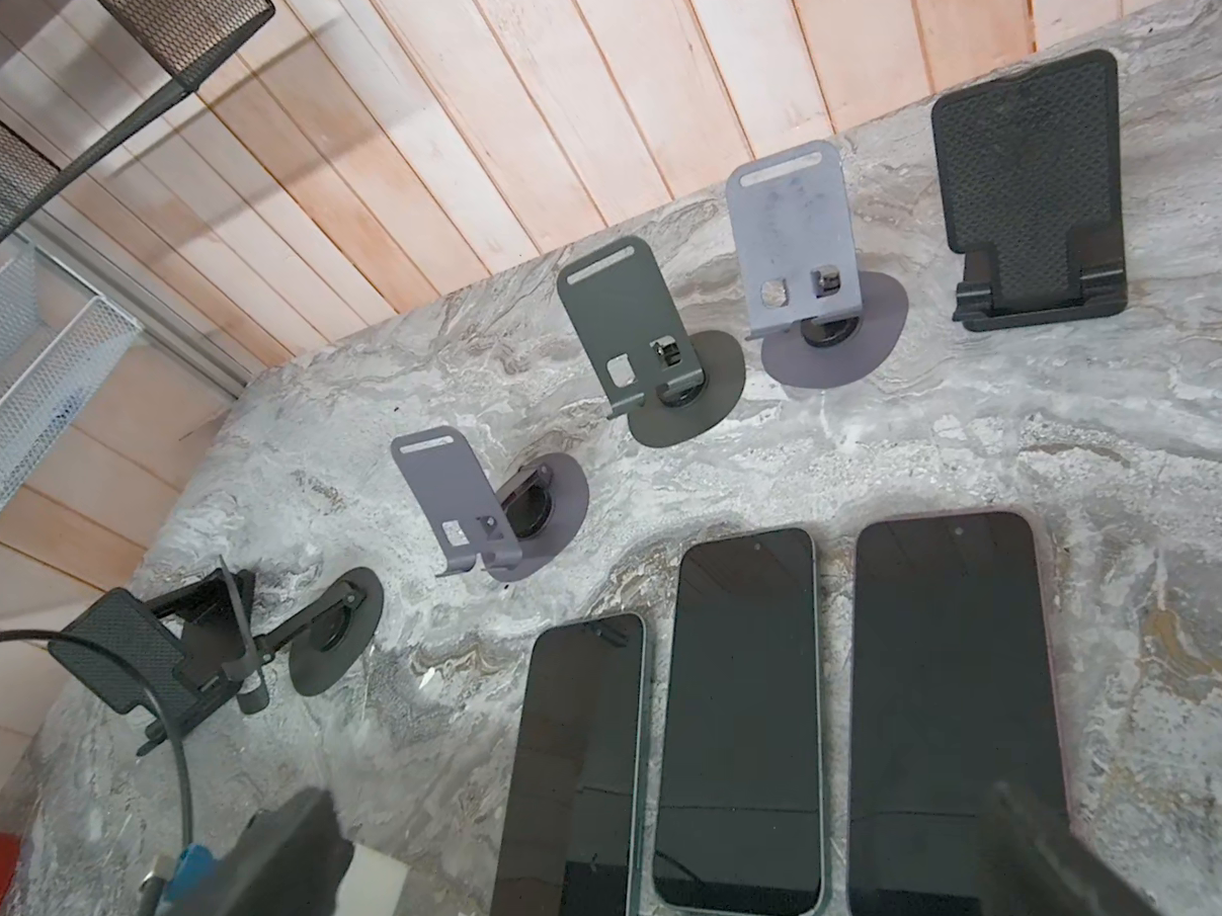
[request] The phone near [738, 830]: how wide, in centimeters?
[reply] 7.0 cm
